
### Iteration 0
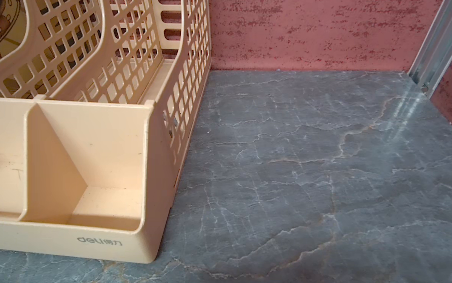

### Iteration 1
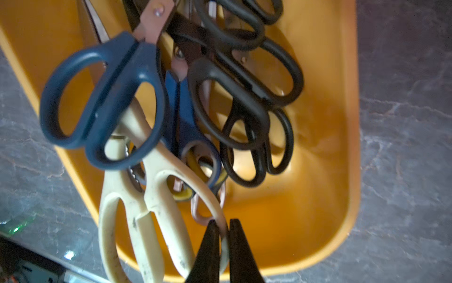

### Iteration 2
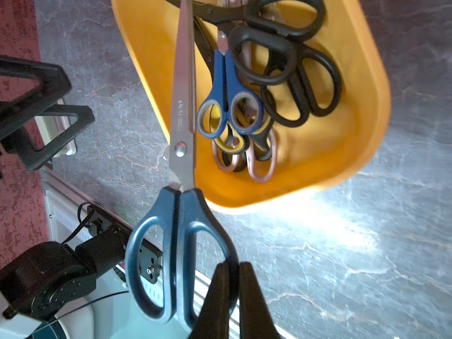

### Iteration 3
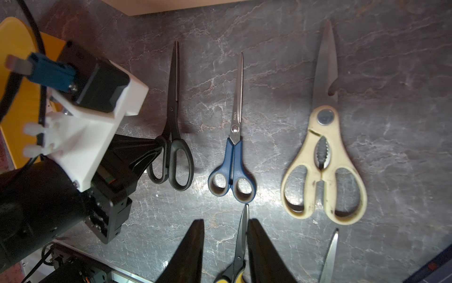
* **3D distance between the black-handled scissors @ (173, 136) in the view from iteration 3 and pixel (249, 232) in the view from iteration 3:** 16cm
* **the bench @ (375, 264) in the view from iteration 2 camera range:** 18cm
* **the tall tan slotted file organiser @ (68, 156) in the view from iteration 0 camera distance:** 20cm
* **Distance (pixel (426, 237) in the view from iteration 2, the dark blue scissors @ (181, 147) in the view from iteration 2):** 22cm
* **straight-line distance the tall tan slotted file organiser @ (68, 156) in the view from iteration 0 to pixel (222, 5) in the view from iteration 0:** 29cm
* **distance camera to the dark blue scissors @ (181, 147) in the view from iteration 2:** 10cm
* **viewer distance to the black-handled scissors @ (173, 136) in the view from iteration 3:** 22cm
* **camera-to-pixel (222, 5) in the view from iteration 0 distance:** 38cm
